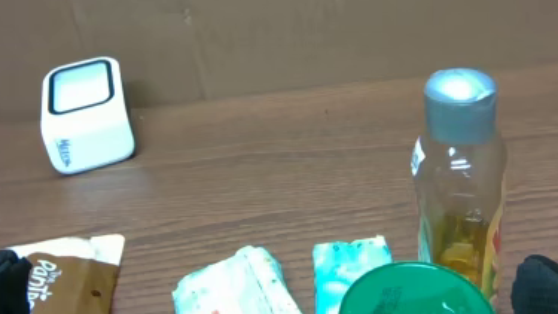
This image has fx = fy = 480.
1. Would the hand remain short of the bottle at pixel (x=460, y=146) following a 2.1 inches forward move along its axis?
yes
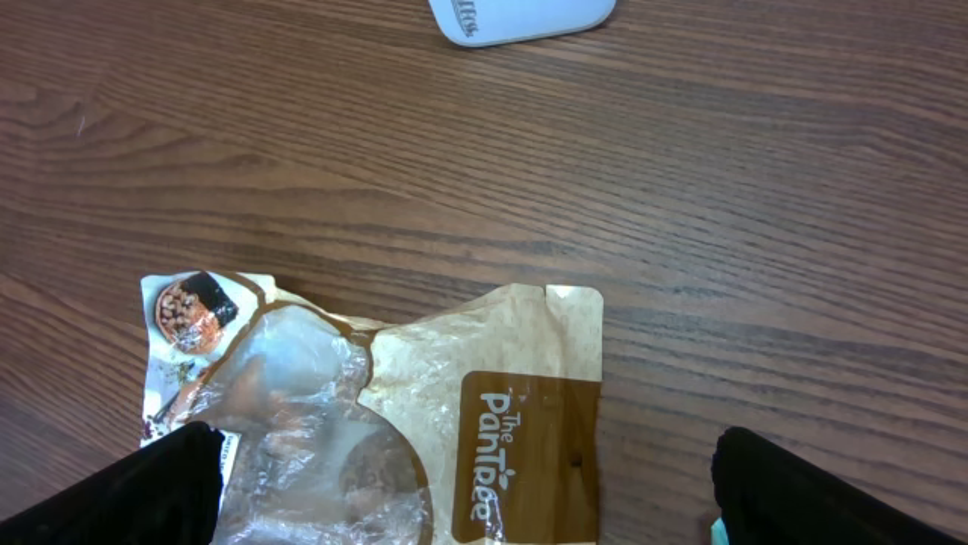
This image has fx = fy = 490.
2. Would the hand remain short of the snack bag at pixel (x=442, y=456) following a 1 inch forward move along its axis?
yes
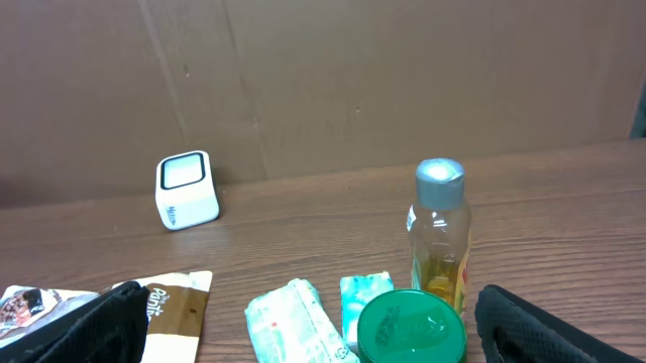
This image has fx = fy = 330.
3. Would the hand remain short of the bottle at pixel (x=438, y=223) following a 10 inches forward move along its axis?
no
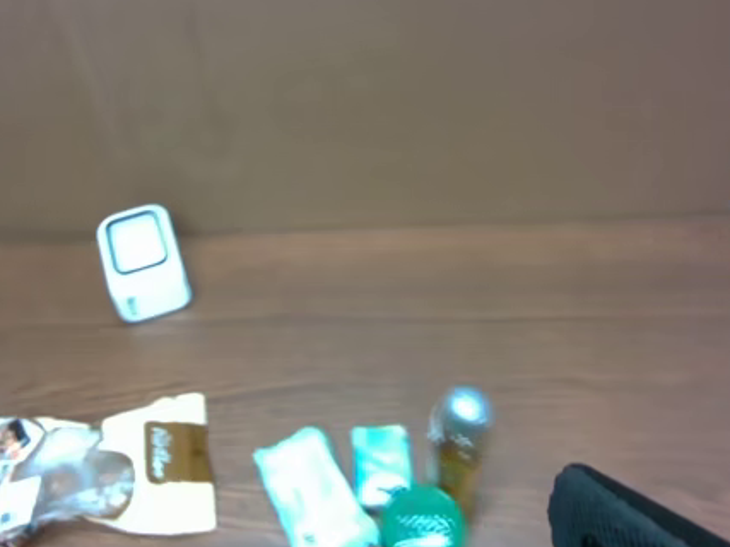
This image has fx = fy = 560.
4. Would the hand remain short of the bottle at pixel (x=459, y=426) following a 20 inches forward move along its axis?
no
